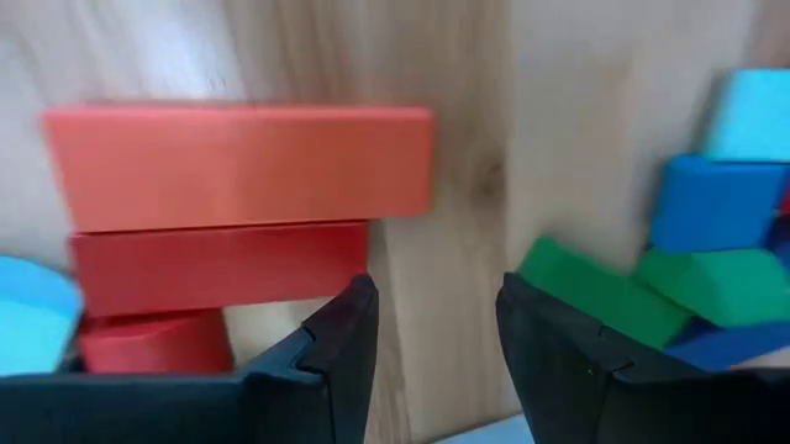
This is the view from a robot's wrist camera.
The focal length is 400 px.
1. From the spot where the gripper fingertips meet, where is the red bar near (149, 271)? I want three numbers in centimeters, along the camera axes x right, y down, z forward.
[-7.4, -0.7, -0.8]
